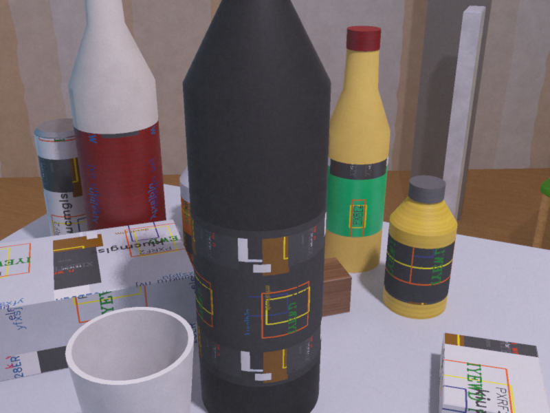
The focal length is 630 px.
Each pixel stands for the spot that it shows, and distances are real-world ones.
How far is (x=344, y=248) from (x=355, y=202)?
0.169ft

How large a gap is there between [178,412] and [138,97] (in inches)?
11.60

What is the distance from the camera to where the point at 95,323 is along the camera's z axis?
0.363 meters

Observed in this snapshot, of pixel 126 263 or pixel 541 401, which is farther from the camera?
pixel 126 263

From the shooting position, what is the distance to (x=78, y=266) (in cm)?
51.1

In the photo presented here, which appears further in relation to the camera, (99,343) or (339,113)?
(339,113)

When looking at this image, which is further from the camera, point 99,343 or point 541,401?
point 541,401

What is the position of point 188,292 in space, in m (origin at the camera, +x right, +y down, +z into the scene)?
(-0.069, 0.068, 0.501)

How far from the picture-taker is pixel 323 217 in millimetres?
397

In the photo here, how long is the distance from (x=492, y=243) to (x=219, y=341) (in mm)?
387

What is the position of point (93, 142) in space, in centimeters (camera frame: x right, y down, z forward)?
(-15.8, -5.6, 55.1)

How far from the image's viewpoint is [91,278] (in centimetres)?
49.4

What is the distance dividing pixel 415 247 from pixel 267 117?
237 millimetres

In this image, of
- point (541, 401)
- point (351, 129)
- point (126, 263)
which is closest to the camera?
point (541, 401)

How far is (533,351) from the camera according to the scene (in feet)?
1.544

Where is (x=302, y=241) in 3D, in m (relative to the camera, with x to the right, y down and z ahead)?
(0.017, 0.021, 0.383)

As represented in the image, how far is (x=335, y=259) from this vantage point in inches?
22.72

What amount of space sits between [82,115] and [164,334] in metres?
0.250

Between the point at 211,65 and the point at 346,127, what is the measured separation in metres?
0.246

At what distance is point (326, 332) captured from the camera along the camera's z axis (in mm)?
537

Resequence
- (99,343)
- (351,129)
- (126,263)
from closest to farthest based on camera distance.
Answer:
(99,343)
(126,263)
(351,129)

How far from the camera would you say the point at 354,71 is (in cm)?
55.9

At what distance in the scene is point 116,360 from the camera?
37.9 centimetres
